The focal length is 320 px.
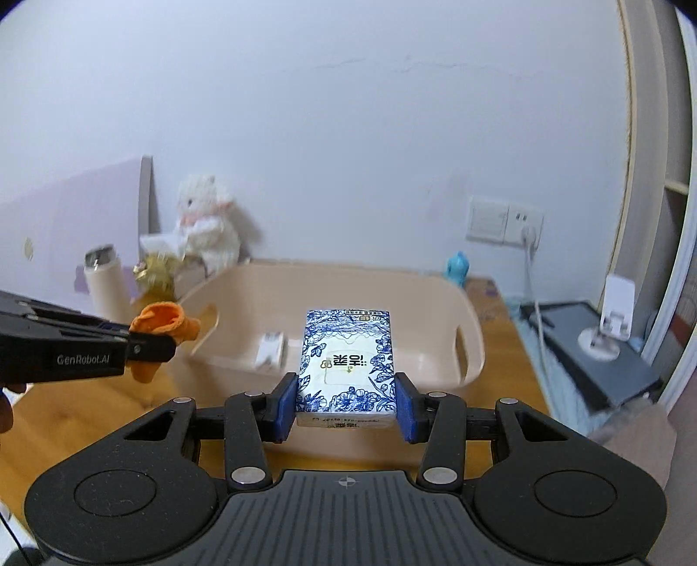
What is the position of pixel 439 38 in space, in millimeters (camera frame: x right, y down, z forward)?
(182, -535, 466)

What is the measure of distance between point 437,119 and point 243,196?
1.521 feet

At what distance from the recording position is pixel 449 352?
36.2 centimetres

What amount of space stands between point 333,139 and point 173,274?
0.42 m

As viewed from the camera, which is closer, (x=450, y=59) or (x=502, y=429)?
(x=502, y=429)

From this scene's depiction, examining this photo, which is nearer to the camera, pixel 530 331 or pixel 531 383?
pixel 531 383

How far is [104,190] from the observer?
67.9 centimetres

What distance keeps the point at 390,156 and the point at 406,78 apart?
0.569ft

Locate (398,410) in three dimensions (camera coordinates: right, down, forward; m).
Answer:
(0.019, 0.040, 0.119)

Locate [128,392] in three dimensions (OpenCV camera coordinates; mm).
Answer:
(-293, 116, 350)

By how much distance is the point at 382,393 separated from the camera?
13.0 cm

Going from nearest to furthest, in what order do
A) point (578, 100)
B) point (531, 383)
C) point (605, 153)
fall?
1. point (531, 383)
2. point (578, 100)
3. point (605, 153)

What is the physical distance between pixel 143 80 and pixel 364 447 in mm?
962

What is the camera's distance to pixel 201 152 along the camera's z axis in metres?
0.66

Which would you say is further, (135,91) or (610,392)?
(135,91)

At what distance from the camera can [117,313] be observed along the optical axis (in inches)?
16.54

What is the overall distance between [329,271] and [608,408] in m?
0.51

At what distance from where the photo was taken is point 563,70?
0.43 meters

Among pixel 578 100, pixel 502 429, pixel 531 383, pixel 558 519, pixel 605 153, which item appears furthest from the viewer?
pixel 605 153

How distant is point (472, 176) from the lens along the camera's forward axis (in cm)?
60.0

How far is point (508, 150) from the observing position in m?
0.56

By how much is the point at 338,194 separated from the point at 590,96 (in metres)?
0.63

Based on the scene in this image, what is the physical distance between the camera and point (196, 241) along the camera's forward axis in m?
0.61
